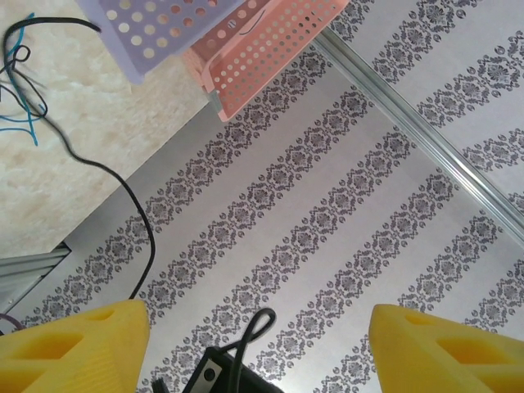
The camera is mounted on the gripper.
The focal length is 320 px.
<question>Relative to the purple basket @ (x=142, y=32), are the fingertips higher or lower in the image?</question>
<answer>lower</answer>
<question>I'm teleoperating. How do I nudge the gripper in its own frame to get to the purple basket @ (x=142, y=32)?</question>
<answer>left by 9.9 cm, up by 8.0 cm, forward by 23.4 cm</answer>
